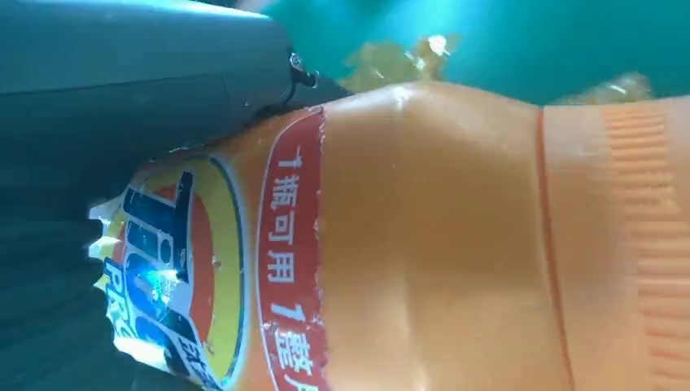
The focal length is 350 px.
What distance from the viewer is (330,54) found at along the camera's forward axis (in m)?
0.37

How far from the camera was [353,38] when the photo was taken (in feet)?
1.18

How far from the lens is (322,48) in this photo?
0.39 metres

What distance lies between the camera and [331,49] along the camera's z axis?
1.230 ft
